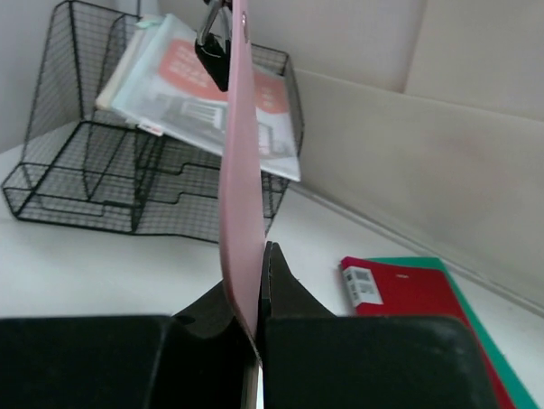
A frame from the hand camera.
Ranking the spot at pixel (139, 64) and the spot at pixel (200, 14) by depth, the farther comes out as the spot at pixel (200, 14).
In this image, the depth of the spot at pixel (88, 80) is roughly 75.9 centimetres.
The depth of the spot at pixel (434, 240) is 76.7 centimetres.
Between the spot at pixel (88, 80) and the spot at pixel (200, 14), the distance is 27.8 centimetres.
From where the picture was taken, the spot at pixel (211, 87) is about 53.9 centimetres away.
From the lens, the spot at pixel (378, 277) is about 62.8 centimetres away.
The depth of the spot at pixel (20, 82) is 65.9 centimetres.
